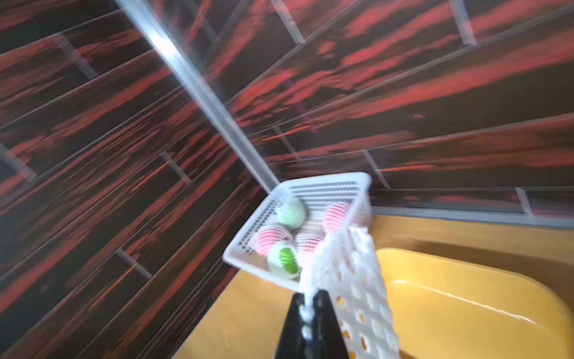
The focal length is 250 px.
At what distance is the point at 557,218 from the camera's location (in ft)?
1.110

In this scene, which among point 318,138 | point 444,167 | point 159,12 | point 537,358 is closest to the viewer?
point 537,358

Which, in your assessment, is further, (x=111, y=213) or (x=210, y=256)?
(x=210, y=256)

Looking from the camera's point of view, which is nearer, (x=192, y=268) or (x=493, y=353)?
(x=493, y=353)

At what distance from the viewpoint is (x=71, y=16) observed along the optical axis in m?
0.628

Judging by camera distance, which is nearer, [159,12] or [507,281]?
[507,281]

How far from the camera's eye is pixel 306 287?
0.303ft

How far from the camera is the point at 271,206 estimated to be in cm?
75.1

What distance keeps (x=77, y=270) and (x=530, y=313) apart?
85.3cm

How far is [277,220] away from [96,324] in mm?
492

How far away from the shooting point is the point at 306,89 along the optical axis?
48.0 centimetres

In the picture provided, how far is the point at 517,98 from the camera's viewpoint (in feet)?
0.898

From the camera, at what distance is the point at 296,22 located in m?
0.391

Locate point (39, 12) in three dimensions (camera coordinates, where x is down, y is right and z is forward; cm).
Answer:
(-36.6, -57.6, 59.8)

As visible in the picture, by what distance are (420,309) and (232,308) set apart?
464 mm

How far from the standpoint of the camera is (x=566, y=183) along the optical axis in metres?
0.305

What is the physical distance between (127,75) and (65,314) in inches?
22.10

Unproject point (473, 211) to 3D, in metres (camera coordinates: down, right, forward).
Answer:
(0.054, 0.338, 0.429)

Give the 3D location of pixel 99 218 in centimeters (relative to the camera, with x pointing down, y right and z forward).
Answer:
(8.8, -46.5, 65.9)

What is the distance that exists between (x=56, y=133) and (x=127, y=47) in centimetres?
26.9

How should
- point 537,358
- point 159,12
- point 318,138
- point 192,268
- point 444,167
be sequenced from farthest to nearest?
point 192,268, point 159,12, point 318,138, point 444,167, point 537,358

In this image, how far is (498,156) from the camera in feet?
1.101

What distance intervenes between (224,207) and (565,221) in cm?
78.6
